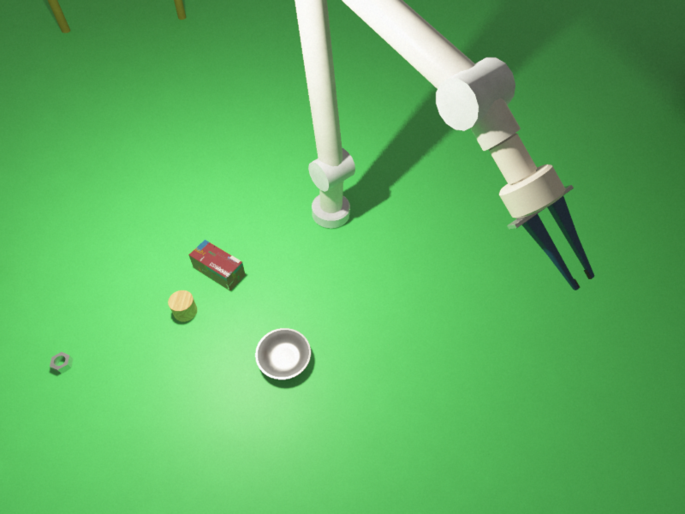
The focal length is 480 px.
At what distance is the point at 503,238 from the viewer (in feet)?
3.708

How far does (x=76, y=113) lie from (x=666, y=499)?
1.627m

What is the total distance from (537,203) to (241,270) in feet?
2.050

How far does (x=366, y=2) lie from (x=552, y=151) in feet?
2.830

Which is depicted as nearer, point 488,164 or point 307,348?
point 307,348

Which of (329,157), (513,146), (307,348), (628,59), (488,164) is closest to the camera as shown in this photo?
(513,146)

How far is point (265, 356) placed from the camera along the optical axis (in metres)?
0.922

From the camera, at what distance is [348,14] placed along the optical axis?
1.725 metres

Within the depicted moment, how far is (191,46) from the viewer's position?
156.3 centimetres

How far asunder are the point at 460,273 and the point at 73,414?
81.5 centimetres

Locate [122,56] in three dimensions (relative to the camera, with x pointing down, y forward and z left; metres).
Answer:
(-0.637, 1.514, 0.700)

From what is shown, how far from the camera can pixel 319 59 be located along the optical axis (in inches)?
32.92

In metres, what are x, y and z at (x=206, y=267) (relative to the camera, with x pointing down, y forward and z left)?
(0.022, 0.998, 0.285)

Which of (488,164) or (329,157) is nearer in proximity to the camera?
(329,157)

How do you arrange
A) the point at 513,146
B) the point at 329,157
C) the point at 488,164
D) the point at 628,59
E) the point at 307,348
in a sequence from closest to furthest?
the point at 513,146
the point at 307,348
the point at 329,157
the point at 488,164
the point at 628,59

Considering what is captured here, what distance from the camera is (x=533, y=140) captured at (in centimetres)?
134.5

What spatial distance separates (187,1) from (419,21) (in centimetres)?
142.9

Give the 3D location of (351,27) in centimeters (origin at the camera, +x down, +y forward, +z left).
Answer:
(-80.5, 167.0, -3.2)

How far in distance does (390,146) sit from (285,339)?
64.3cm

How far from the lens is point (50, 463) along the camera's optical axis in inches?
31.65

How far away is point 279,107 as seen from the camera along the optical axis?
4.567 feet

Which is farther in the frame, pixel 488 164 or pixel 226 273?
pixel 488 164

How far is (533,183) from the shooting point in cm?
60.3
